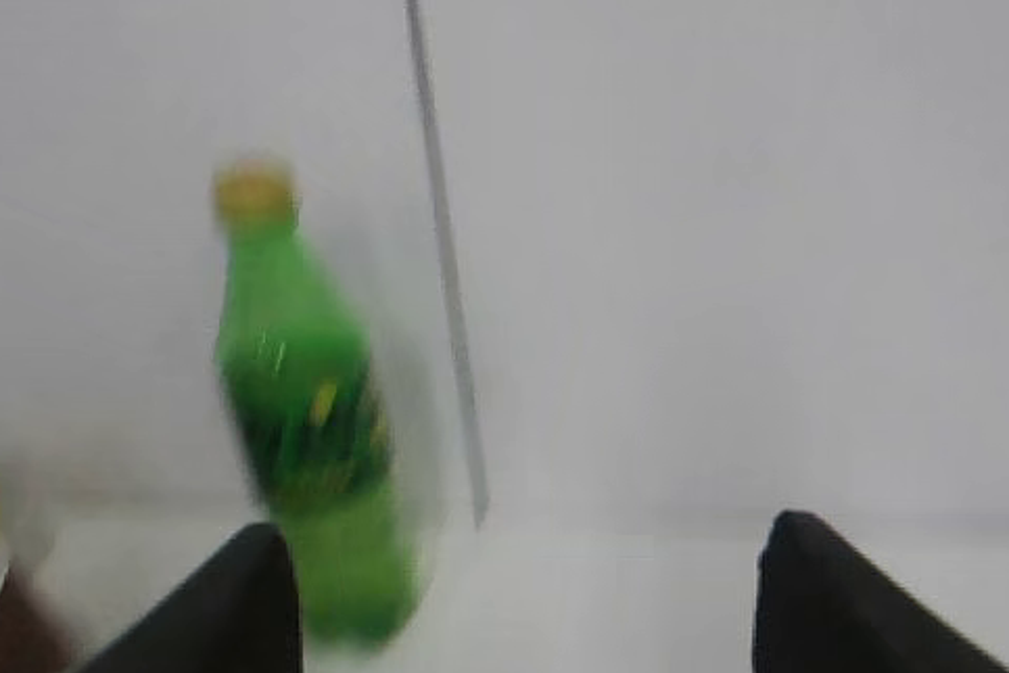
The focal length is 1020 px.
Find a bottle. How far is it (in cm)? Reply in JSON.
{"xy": [293, 347], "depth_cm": 36.3}
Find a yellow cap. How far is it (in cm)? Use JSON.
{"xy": [255, 187], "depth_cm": 35.3}
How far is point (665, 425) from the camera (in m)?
0.48
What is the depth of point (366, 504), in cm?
40.6
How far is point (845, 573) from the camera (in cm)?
10.2
